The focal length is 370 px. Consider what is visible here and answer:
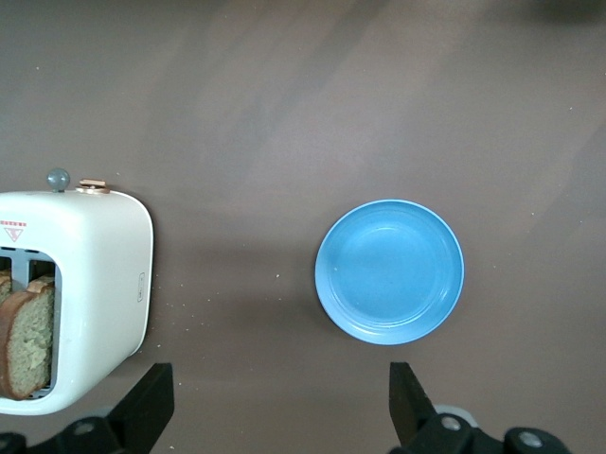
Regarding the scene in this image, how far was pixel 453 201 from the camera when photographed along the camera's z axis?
1.656ft

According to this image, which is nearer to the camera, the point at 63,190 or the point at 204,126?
the point at 63,190

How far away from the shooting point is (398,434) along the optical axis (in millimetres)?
134

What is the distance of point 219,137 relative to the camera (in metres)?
0.492

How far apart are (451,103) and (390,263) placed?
0.757 feet

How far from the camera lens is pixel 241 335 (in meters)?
0.523

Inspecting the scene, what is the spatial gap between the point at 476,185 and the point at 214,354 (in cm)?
43.8

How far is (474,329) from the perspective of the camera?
0.525 metres

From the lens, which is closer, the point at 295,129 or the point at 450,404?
the point at 295,129

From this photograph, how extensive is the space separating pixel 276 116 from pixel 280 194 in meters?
0.104

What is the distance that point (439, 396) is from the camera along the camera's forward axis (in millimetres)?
535

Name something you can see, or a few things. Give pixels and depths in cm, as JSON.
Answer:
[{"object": "white toaster", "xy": [86, 284], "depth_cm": 35.5}, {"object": "blue plate", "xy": [389, 270], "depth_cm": 50.9}]

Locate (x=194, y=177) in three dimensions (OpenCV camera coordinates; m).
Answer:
(-0.152, -0.073, 0.498)

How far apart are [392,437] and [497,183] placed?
0.400m

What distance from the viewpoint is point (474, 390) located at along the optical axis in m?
0.535

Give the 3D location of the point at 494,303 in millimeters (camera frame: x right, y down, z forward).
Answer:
(269, 103, 521)

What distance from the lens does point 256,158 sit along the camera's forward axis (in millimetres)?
496

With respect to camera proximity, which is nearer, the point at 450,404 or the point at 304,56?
the point at 304,56
